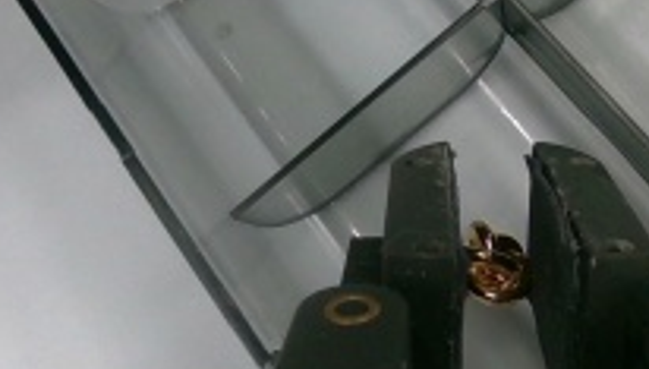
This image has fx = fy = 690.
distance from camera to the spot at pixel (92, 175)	6 in.
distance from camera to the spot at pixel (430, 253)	3 in.
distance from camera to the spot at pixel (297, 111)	6 in.
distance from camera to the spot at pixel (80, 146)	7 in.
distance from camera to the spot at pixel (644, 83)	5 in.
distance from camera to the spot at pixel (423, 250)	3 in.
